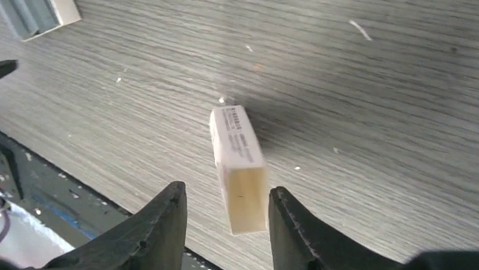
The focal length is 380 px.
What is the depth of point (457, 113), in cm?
12.6
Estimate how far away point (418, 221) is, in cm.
15.3
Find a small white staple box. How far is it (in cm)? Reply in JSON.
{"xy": [237, 151], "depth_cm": 15.0}
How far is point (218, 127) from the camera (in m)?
0.166
